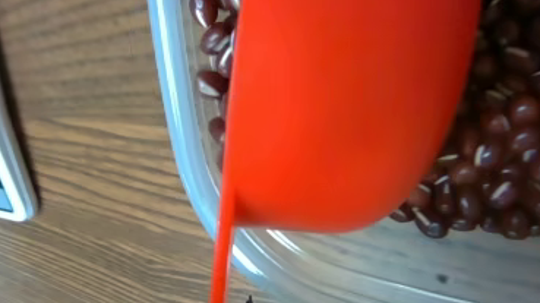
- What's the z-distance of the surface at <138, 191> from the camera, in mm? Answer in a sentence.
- The camera's distance to the surface at <138, 191> comes out to 228 millimetres.
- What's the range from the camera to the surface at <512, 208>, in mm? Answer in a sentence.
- Along the camera's viewing axis, the surface at <512, 208> is 107 millimetres out.
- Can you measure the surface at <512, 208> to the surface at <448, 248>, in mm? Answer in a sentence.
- The estimated distance from the surface at <448, 248> to the surface at <512, 208> is 57 millimetres.
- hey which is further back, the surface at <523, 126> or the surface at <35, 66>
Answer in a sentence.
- As for the surface at <523, 126> and the surface at <35, 66>, the farther away is the surface at <35, 66>.
